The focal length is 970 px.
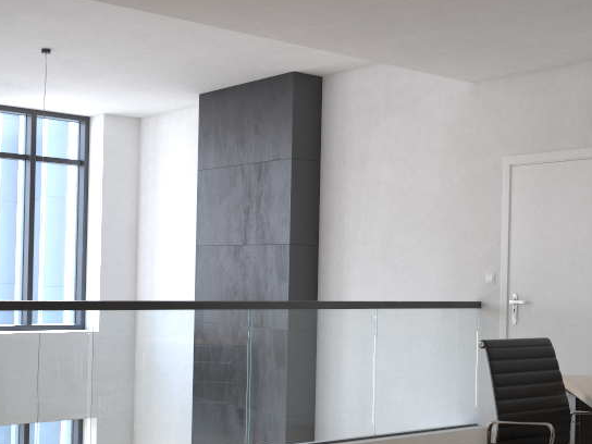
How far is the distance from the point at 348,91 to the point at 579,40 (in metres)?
2.74

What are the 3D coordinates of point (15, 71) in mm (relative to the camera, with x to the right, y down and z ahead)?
(-2458, -1318, 8672)

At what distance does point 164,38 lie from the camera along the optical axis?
732 centimetres

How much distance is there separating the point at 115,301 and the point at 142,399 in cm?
56

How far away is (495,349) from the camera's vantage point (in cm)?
413

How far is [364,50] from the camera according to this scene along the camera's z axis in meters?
6.21

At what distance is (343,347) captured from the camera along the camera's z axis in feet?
20.1

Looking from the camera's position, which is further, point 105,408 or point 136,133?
point 136,133

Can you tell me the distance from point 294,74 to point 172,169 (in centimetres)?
261

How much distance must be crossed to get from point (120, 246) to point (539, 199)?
5639 millimetres

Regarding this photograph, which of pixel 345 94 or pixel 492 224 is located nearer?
pixel 492 224

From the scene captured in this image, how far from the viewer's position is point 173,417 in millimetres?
5356

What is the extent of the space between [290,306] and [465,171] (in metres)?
2.01

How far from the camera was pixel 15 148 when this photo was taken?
10657 millimetres

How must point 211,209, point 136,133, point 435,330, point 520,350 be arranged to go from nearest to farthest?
1. point 520,350
2. point 435,330
3. point 211,209
4. point 136,133

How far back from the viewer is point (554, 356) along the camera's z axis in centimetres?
436

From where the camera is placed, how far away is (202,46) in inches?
296

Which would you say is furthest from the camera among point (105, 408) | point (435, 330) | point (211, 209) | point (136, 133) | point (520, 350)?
point (136, 133)

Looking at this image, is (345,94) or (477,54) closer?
(477,54)

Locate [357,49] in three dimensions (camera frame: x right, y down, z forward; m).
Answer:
(0.39, -1.09, 6.19)

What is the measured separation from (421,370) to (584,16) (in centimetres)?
259

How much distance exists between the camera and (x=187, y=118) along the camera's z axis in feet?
33.7

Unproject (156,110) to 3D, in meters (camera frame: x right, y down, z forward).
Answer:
(-1.50, -1.19, 10.51)
